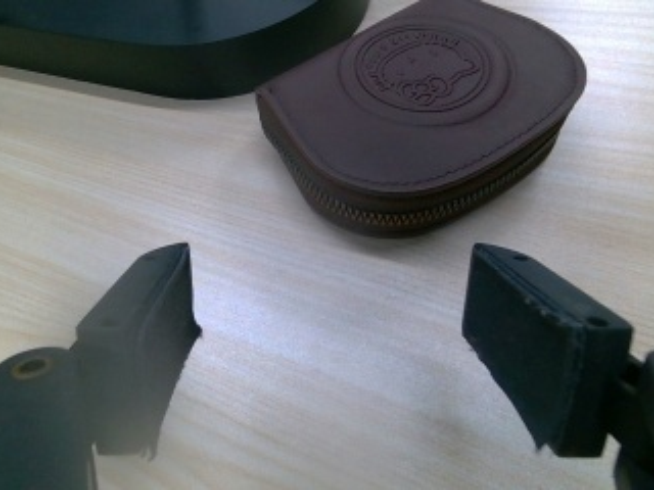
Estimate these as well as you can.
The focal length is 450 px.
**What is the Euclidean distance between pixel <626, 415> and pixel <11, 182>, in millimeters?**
Roughly 229 millimeters.

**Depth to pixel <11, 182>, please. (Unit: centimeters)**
Roughly 18.9 centimeters.

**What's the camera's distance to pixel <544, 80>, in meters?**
Around 0.156 meters.

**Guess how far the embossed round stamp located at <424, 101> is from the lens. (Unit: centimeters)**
Somewhere near 15.4 centimeters.

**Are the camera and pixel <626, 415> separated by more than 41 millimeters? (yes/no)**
Yes

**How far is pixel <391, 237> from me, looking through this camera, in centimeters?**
Somewhere near 15.7 centimeters.

